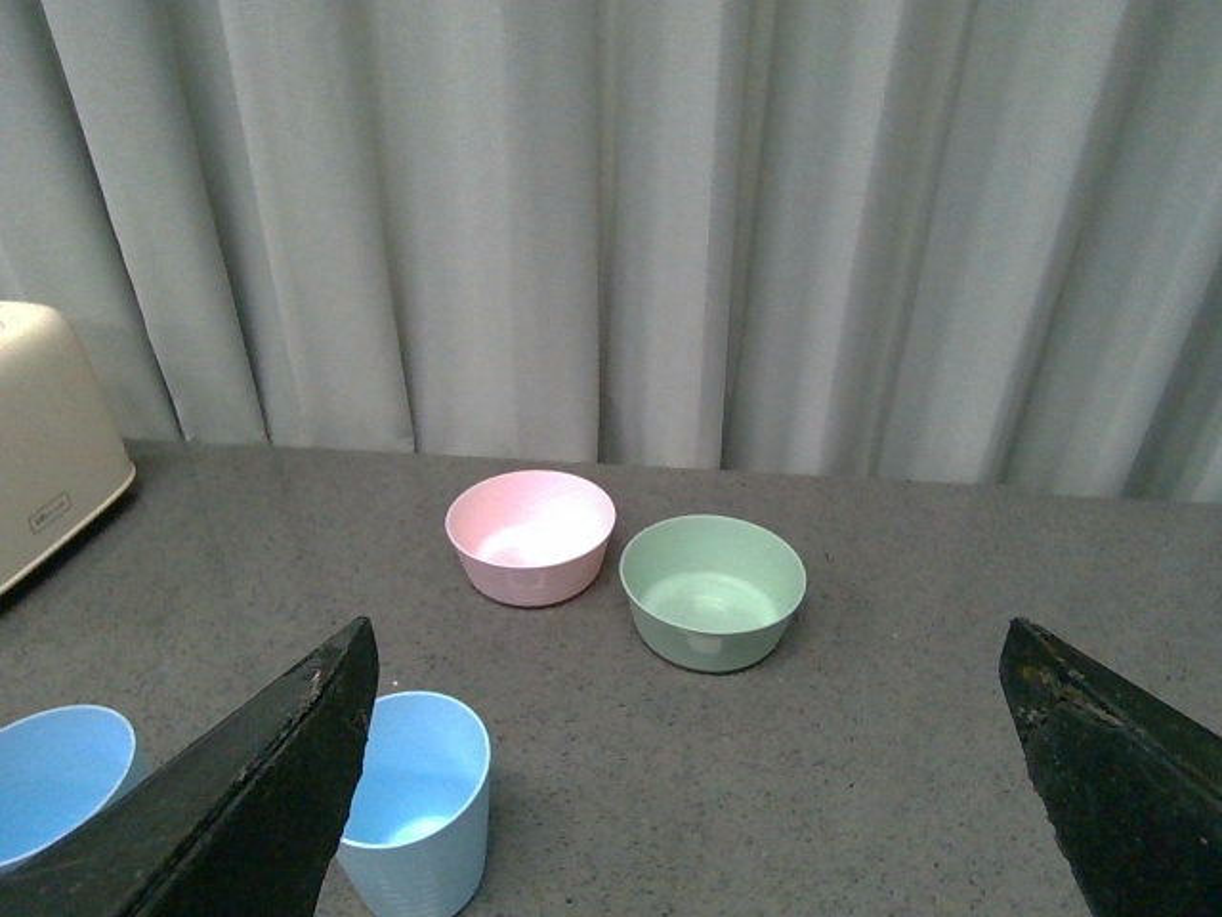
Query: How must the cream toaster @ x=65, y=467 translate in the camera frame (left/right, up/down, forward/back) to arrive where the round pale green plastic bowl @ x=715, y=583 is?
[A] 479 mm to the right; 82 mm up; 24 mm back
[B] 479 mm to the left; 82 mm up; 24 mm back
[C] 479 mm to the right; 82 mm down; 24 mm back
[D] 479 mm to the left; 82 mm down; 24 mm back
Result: C
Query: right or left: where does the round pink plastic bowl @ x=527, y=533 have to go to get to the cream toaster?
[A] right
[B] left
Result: B
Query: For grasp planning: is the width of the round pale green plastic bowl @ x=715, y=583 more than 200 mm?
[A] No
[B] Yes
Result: A
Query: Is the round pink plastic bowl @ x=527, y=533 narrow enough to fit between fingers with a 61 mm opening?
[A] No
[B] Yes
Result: A
